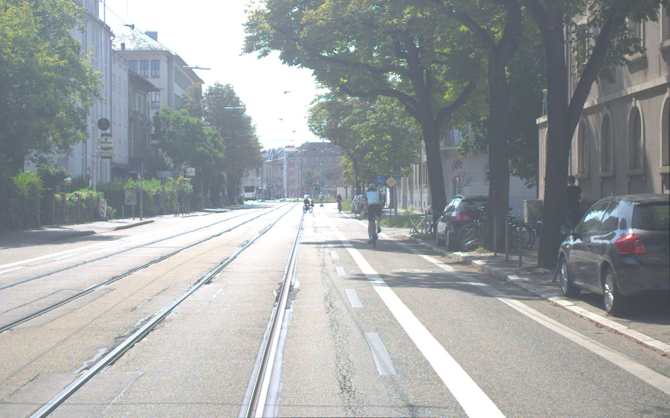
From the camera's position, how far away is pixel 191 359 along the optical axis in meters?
11.0

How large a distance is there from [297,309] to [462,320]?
8.06 feet

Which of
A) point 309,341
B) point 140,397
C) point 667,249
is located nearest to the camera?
point 140,397

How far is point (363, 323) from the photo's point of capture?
46.3 ft

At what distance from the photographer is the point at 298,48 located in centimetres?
4021

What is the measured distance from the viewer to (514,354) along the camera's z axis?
11.6 m

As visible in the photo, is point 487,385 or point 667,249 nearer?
point 487,385

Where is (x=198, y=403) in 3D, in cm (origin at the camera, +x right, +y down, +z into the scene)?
(-98, 145, 874)

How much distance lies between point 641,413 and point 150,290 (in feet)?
36.3

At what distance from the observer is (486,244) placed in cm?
2936

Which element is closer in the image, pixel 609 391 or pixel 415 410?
pixel 415 410

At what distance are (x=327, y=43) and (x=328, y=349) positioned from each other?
29.3 meters

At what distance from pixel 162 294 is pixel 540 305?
18.3 ft

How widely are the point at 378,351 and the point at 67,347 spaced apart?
307 cm

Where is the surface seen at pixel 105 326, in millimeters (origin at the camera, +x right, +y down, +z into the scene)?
(-2587, 1377, 13617)

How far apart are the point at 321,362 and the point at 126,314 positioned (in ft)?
15.9

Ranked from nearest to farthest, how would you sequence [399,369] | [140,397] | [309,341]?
1. [140,397]
2. [399,369]
3. [309,341]

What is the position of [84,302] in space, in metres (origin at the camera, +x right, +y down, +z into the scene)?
(-3.48, 1.36, 16.78)

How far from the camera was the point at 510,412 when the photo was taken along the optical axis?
28.0 ft

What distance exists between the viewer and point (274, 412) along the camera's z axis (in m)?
8.43

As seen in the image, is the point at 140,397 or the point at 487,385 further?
the point at 487,385

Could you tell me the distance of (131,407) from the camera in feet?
27.8

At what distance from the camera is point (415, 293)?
18.6 m
